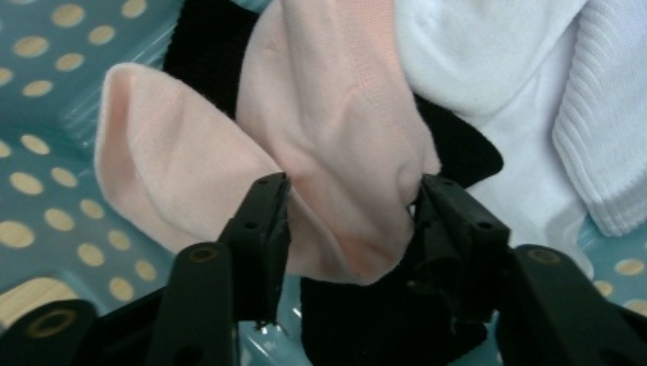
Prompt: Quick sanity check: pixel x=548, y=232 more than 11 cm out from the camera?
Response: Yes

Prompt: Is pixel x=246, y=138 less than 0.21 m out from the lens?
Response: Yes

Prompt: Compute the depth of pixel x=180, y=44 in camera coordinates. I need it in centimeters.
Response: Approximately 12.9 cm.

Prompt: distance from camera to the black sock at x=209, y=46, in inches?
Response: 5.0 in.

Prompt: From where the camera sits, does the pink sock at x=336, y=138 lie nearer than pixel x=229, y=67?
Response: Yes

